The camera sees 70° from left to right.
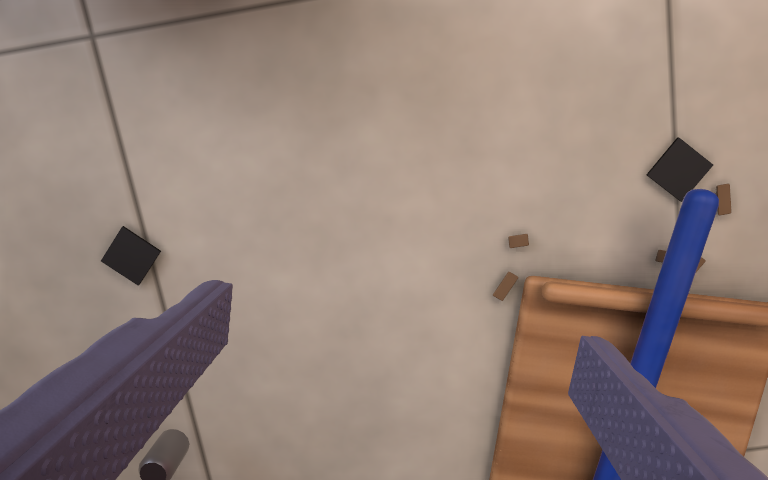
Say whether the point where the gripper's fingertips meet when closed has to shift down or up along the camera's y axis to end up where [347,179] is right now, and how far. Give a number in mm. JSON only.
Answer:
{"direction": "up", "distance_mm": 104}

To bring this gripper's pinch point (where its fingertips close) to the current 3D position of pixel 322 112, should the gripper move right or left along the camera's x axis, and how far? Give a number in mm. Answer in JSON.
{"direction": "left", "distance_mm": 73}

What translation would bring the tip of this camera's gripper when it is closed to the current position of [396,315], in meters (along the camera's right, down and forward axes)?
(0.008, 0.052, 0.442)

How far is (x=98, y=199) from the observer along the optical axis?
62.2cm

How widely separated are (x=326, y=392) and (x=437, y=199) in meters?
0.27

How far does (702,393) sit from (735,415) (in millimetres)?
51

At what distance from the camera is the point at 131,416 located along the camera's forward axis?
13.0 centimetres

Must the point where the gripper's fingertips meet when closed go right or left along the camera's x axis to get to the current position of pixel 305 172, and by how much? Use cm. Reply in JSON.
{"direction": "left", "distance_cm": 9.4}

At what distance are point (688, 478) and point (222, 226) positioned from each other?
566 millimetres

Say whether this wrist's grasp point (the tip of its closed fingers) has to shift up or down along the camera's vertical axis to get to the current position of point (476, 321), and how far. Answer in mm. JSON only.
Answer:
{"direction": "down", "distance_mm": 59}

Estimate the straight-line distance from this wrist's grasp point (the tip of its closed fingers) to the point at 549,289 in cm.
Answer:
42.7

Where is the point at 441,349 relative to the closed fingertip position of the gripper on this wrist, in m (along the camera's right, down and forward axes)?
(0.062, 0.094, 0.451)

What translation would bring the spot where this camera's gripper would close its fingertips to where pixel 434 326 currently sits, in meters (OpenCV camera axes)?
(0.053, 0.065, 0.444)

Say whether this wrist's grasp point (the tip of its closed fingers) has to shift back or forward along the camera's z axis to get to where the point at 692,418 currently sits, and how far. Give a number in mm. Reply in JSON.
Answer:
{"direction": "back", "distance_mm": 60}

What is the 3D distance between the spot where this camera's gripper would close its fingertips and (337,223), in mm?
426

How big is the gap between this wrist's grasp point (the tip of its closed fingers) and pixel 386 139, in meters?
0.42

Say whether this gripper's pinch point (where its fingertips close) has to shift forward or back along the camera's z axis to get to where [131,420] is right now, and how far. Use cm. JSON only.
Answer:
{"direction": "back", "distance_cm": 7.5}

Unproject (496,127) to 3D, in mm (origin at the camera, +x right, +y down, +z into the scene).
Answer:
(122, -122, 597)

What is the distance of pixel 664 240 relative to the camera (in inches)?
24.46

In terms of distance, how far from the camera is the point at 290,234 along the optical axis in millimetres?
627
